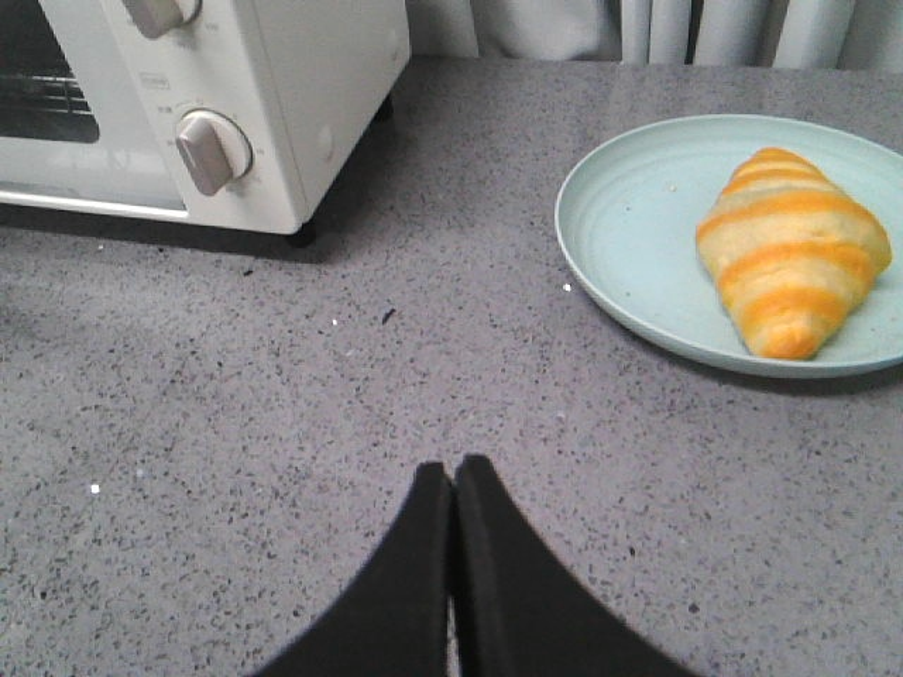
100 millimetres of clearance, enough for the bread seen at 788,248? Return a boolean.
True

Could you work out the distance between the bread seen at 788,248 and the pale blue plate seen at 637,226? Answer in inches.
4 inches.

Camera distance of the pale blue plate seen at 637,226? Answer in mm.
386 millimetres.

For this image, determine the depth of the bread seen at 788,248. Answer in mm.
305 millimetres.

